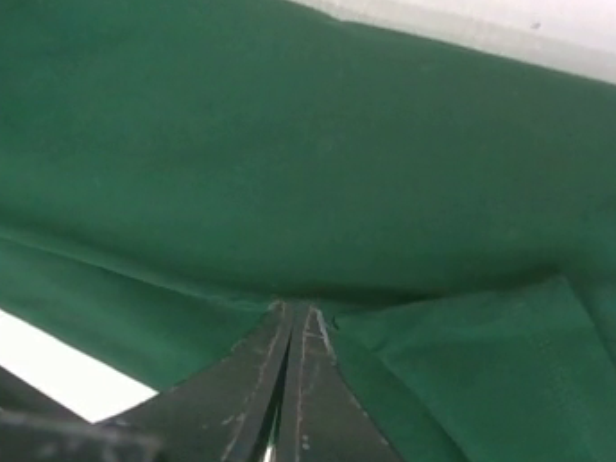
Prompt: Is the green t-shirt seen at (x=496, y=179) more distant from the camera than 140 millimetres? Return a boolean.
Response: True

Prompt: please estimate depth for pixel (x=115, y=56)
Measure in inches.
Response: The camera is 12.6 inches from pixel (x=115, y=56).

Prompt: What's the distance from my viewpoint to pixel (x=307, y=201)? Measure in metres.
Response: Somewhere near 0.304 metres.

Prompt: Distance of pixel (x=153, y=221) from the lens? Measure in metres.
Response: Roughly 0.329 metres from the viewpoint.

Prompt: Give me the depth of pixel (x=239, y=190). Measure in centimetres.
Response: Around 31.3 centimetres.

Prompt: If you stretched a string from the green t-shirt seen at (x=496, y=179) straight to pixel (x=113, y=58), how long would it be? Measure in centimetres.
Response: 17.9 centimetres or so.

